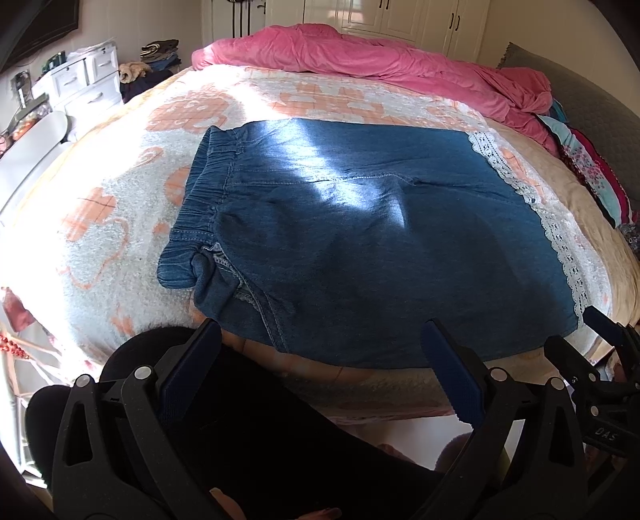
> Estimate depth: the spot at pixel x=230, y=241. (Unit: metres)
0.172 metres
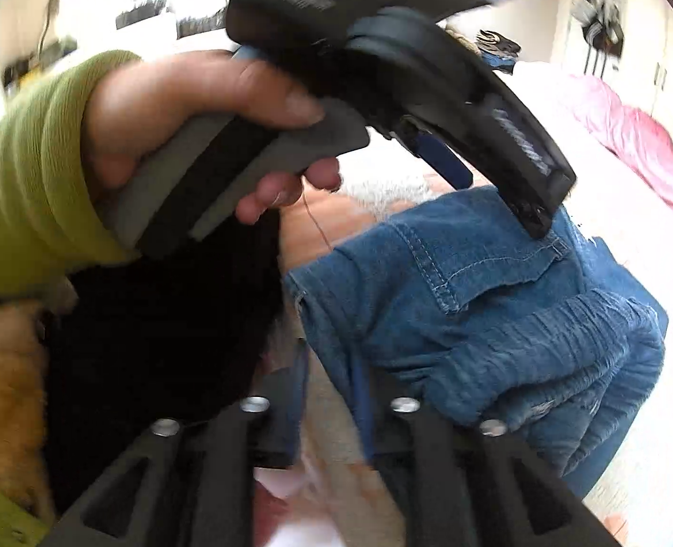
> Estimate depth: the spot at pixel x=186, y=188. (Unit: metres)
0.096 metres
